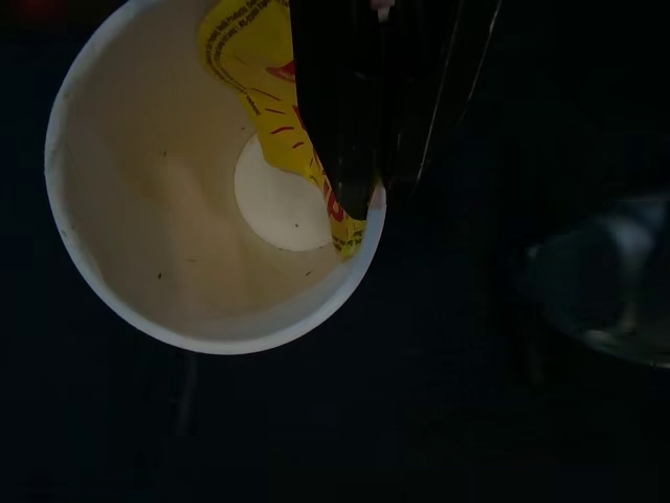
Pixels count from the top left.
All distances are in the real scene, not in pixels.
Input: Please compute the straight-line distance between point (241, 51) and point (355, 169). Tell me briefly.
Output: The distance separating point (241, 51) and point (355, 169) is roughly 5.8 centimeters.
Input: Of point (179, 331) and point (344, 136), is the latter farther from the camera? Reply YES or NO.
Output: NO.
Input: Depth of point (166, 234) from the viewer? Tell me briefly.
Output: The z-distance from the camera to point (166, 234) is 14.4 centimeters.
Input: Quick check: how far is point (155, 221) from point (166, 234)? Tell me briefly.
Output: Going straight from point (155, 221) to point (166, 234) covers 0.6 centimeters.
Input: i need the depth for point (355, 169)
Tell me briefly.
Output: The image puts point (355, 169) at a depth of 7.6 centimeters.
